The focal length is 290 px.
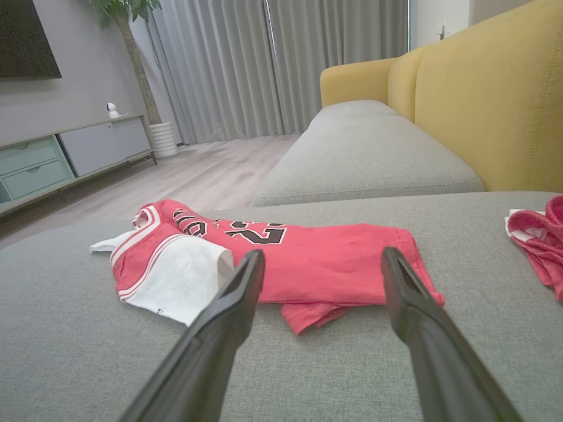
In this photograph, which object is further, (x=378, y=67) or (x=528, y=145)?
(x=378, y=67)

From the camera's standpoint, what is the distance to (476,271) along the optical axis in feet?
0.819

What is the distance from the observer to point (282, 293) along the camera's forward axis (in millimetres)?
237

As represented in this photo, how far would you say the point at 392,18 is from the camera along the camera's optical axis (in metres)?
3.155

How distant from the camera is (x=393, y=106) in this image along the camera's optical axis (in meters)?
2.082

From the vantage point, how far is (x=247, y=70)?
3755 mm

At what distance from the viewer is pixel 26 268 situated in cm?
44.3

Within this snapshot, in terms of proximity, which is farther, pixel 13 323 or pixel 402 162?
pixel 402 162

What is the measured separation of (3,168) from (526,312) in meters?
2.524

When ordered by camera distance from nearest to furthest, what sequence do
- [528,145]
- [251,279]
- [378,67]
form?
[251,279]
[528,145]
[378,67]

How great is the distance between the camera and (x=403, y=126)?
109.6 centimetres

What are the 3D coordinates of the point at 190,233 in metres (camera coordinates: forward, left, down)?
(0.347, 0.104, 0.027)

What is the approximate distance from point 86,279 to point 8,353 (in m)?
0.104

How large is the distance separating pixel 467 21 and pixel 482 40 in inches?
44.78

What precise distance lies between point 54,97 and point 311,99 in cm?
251.7

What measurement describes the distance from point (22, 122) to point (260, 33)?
2498mm

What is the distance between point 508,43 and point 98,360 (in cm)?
82.1

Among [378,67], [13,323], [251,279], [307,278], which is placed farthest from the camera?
[378,67]

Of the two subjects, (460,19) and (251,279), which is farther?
(460,19)

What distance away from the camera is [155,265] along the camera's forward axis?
30.8cm

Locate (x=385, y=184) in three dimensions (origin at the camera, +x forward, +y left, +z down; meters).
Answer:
(0.623, -0.230, -0.060)

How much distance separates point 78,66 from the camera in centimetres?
283.6

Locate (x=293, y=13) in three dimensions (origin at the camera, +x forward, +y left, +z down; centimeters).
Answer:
(338.5, -14.2, -221.4)
